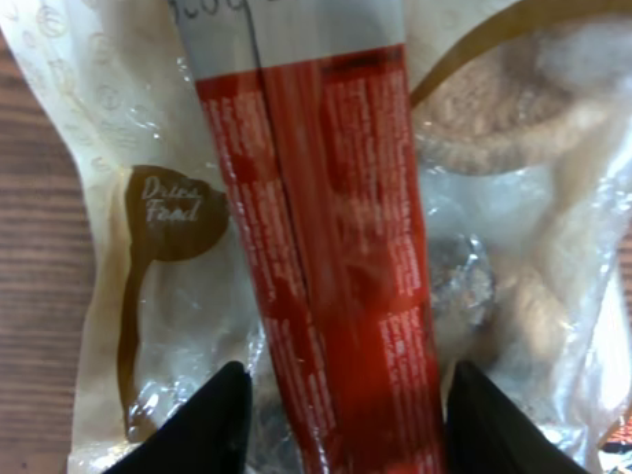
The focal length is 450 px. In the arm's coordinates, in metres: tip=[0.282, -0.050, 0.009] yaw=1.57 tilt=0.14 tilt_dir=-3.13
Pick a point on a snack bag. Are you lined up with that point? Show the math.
Snack bag: at (580, 76)
Going straight down, the gripper lands at: (340, 386)
Gap right in the picture ≈ 0.044 m
Gap up in the picture ≈ 0.063 m
Picture right, in the arm's axes = (cos(yaw), sin(yaw)) = (cos(1.57), sin(1.57)) = (0.001, 1.000)
Picture up, in the arm's axes = (-sin(yaw), cos(yaw)) = (-1.000, 0.001)
Move = gap right · picture right + gap up · picture up = 0.044 · (0.001, 1.000) + 0.063 · (-1.000, 0.001) = (-0.063, 0.044) m
New position = tip + move = (0.282, -0.050) + (-0.063, 0.044) = (0.219, -0.006) m
Distance to move = √((-0.063)² + 0.044²) = 0.077 m
Lined up (within 0.02 m)? 0.077 ≥ 0.02, so no
